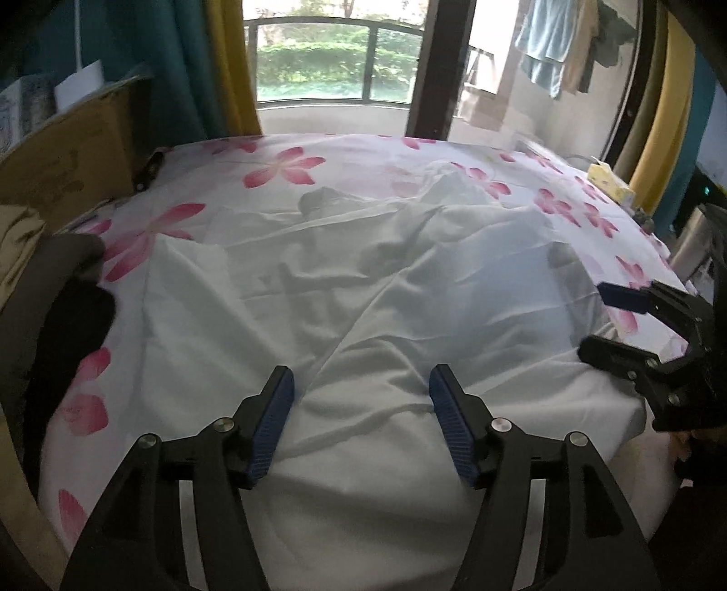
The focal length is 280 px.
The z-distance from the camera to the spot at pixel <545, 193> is 34.6 centimetres.
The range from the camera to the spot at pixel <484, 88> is 154.0 centimetres.
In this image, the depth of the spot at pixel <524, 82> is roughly 131.3 centimetres.
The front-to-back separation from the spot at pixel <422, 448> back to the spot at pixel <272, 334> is 4.0 centimetres.
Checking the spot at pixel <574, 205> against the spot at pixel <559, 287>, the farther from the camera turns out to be the spot at pixel <574, 205>.
